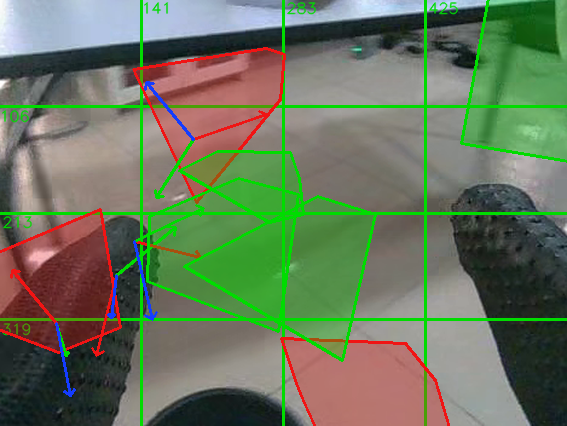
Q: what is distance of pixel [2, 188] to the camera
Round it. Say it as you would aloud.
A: sixty-three centimetres
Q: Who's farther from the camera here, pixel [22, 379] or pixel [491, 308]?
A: pixel [491, 308]
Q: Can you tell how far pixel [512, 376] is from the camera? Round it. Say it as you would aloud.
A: eight centimetres
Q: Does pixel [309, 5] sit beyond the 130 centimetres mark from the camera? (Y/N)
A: N
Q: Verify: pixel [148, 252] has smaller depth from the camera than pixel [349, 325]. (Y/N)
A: Y
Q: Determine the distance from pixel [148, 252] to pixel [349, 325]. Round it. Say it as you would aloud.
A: one hundred seven centimetres
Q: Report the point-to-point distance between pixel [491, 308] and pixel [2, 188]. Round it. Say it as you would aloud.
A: sixty-eight centimetres
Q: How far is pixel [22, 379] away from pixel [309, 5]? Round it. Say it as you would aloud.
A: seventy centimetres
